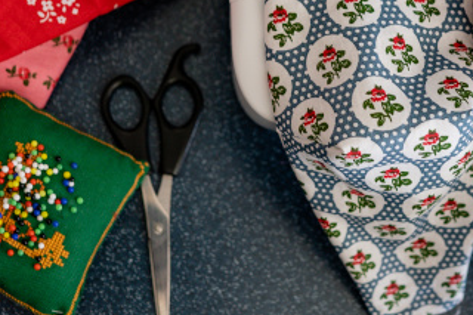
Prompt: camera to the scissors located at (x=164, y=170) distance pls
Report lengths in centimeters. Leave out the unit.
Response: 49.4

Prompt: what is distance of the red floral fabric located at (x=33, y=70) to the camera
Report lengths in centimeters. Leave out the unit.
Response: 49.7

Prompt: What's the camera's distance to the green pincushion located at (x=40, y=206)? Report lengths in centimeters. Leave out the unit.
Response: 47.5

